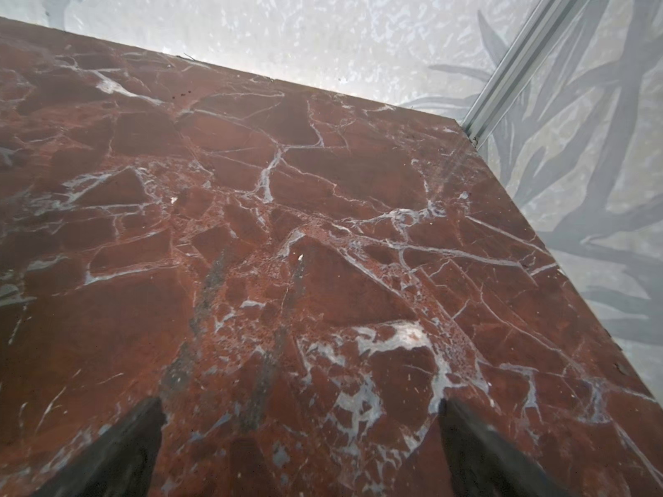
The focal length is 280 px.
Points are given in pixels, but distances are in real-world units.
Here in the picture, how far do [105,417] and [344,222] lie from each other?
18.9 centimetres

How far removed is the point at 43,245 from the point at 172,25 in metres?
0.33

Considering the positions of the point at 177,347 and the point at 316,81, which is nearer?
the point at 177,347

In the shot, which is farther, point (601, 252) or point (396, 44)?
point (396, 44)

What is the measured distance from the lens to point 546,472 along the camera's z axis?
0.17 metres

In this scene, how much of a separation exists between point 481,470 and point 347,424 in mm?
78

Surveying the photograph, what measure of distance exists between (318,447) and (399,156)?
0.28 meters

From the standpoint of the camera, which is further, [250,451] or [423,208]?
[423,208]

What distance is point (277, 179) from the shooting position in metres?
0.24

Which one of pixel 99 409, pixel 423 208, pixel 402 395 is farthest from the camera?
pixel 423 208

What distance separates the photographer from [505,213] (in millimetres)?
321

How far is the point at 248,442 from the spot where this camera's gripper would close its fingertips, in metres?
0.05

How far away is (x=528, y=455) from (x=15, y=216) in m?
0.33

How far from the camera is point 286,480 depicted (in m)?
0.12

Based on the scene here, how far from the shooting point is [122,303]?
141mm

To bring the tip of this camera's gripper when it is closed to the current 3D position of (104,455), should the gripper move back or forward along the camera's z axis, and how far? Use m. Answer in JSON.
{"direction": "back", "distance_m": 0.031}

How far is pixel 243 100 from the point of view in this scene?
0.31m

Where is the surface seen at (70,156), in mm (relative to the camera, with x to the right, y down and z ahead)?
(-198, -65, 188)

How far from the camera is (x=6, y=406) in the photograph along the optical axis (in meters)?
0.10

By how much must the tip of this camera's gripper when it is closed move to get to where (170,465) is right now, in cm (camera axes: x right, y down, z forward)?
(-5.5, 3.5, 1.7)

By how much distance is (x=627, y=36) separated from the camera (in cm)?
33.1

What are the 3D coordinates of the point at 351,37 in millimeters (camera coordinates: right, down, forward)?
(24, -267, 387)

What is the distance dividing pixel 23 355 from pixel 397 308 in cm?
20.7

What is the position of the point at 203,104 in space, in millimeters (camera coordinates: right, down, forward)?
(-137, -142, 281)

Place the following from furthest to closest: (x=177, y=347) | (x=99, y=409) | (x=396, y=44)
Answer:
(x=396, y=44)
(x=177, y=347)
(x=99, y=409)

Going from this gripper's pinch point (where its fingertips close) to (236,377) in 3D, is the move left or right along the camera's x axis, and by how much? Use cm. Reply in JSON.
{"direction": "left", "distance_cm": 3.6}

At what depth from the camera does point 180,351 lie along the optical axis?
0.14m
